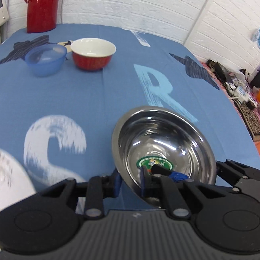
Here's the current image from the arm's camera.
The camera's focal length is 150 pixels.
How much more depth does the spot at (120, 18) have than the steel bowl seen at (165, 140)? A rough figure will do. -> around 35 cm
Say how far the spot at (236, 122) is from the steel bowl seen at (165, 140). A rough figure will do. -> around 34 cm
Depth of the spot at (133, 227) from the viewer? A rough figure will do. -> around 5 cm
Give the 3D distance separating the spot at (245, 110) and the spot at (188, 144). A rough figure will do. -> around 74 cm
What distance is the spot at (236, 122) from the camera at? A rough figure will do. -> around 39 cm
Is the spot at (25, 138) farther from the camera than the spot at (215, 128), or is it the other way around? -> the spot at (215, 128)
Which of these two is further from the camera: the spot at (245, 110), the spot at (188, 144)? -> the spot at (245, 110)
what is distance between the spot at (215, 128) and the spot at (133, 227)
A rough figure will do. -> around 35 cm
